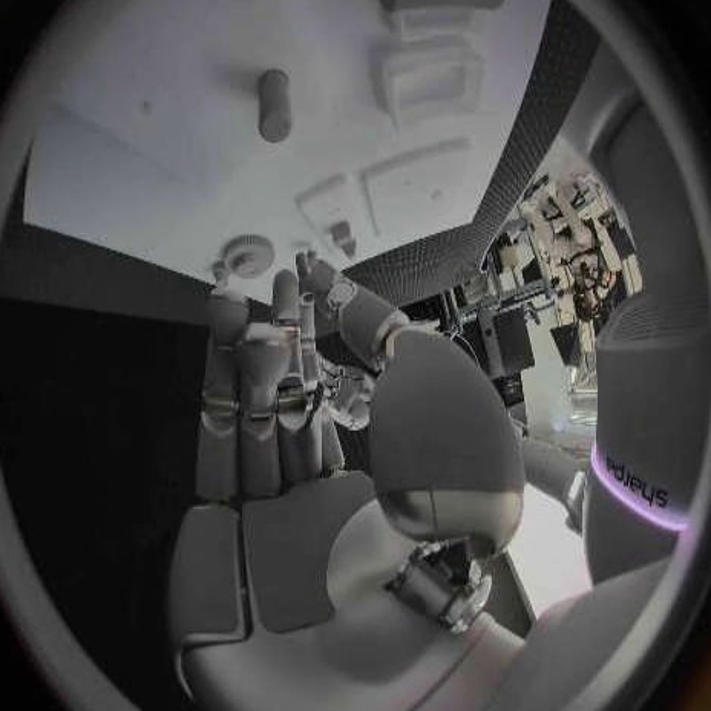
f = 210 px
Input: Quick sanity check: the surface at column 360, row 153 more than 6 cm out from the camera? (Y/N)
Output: Y.
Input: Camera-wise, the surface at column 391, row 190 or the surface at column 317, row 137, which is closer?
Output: The surface at column 317, row 137.
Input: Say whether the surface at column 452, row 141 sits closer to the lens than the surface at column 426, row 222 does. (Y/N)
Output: Y.
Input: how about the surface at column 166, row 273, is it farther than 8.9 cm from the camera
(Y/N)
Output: Y.
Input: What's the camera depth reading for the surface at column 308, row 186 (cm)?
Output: About 16.3 cm.
